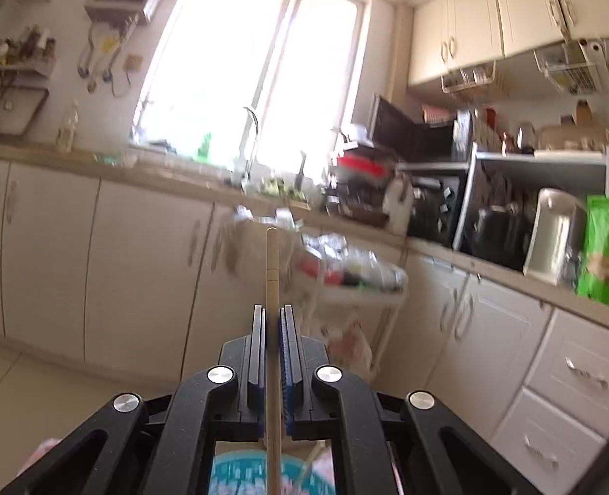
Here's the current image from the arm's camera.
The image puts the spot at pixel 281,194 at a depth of 41.4 inches.
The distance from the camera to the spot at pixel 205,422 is 2.4 inches.
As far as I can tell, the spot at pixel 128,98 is 44.4 inches from the camera.
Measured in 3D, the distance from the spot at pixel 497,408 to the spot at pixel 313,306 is 24.4 inches.
